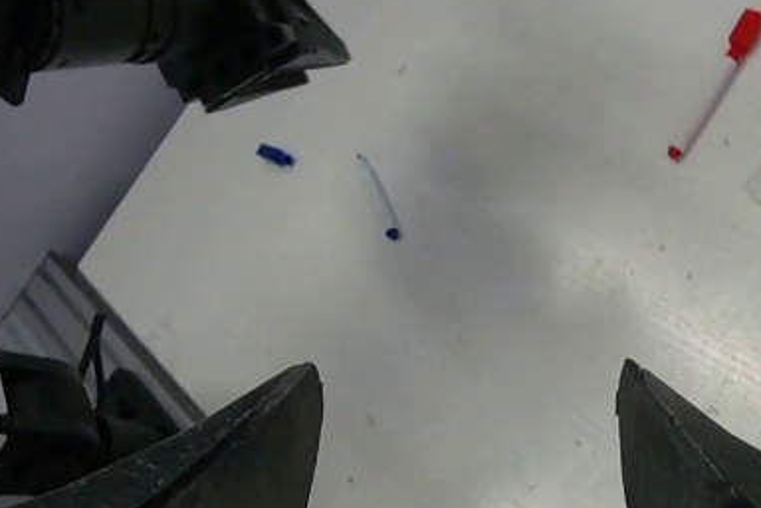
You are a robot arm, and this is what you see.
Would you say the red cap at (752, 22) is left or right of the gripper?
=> right
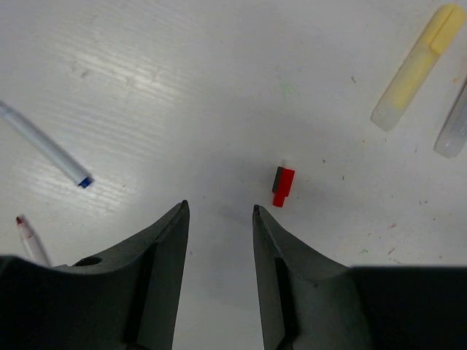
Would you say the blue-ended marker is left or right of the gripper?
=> left
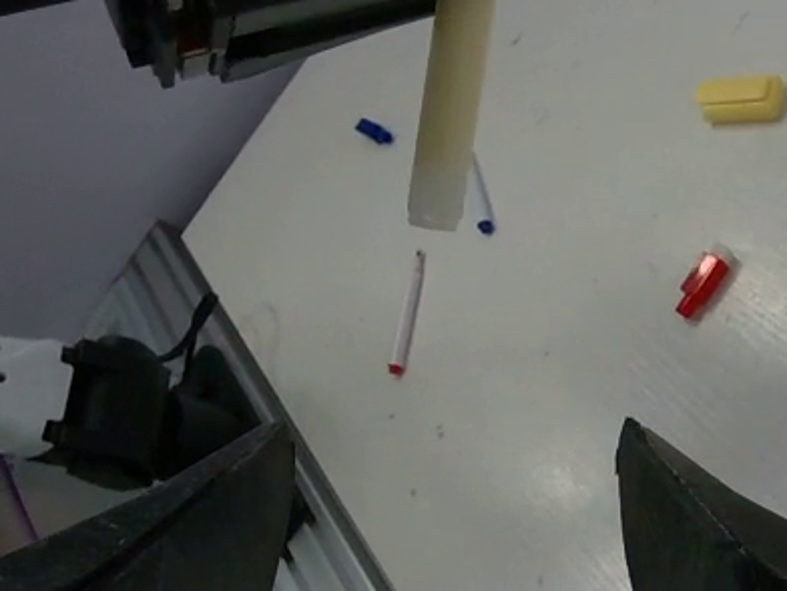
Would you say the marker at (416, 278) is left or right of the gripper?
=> left
